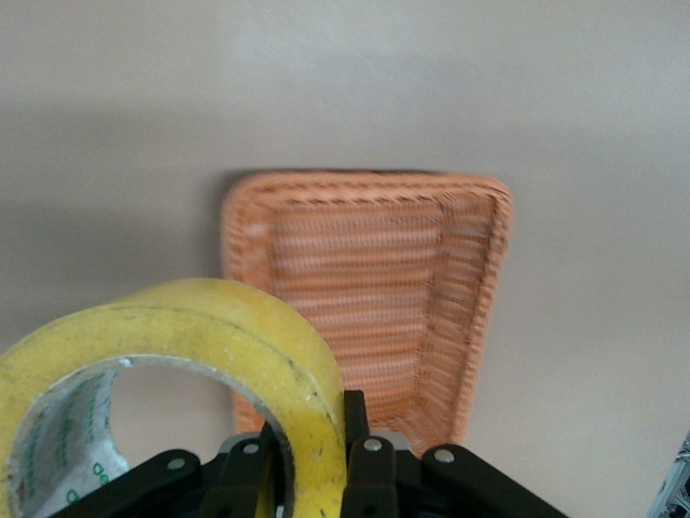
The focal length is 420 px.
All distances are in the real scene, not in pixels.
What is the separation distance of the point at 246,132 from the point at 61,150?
5.39 inches

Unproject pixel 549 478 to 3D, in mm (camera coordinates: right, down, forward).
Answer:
(314, 338, 642)

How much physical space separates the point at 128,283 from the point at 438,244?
11.43 inches

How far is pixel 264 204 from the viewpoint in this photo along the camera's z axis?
337 millimetres

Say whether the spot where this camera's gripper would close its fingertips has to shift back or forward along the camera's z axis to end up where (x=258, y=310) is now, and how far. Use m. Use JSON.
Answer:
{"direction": "back", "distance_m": 0.035}

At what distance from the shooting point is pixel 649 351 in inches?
23.15

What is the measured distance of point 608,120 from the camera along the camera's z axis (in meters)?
0.43

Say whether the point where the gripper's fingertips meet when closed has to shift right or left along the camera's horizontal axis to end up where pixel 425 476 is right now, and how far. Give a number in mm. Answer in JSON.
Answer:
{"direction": "right", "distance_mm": 31}

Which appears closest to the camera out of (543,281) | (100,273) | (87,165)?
(87,165)

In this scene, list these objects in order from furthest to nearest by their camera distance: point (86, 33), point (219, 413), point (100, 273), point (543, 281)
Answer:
point (543, 281) → point (219, 413) → point (100, 273) → point (86, 33)

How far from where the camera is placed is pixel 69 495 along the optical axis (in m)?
0.13

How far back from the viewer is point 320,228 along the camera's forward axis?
1.256ft

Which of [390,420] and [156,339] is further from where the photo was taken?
[390,420]

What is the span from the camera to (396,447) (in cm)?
14.3

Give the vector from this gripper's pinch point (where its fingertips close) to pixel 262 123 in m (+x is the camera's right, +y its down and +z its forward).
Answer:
(-0.059, -0.172, 0.176)

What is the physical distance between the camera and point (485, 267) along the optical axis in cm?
38.6

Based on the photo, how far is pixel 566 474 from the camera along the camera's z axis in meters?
0.65

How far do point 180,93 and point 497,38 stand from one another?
273mm

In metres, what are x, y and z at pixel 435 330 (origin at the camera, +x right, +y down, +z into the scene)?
(0.095, 0.076, 0.453)

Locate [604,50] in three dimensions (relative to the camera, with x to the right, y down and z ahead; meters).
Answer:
(0.246, -0.202, 0.396)

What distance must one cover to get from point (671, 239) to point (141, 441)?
2.149 feet

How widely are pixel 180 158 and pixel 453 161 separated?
0.24m

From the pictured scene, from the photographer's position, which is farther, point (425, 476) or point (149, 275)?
point (149, 275)

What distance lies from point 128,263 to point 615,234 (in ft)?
1.71

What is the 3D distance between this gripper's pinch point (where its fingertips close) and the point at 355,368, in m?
0.30

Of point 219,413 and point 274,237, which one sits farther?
point 219,413

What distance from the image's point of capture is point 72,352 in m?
0.11
